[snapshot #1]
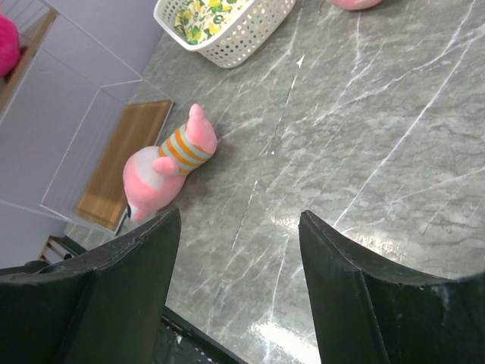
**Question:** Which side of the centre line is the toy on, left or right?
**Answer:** left

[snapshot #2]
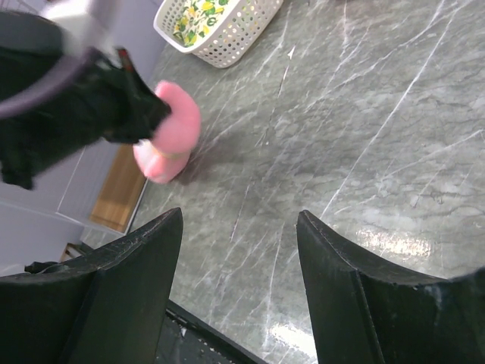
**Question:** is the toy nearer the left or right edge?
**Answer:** left

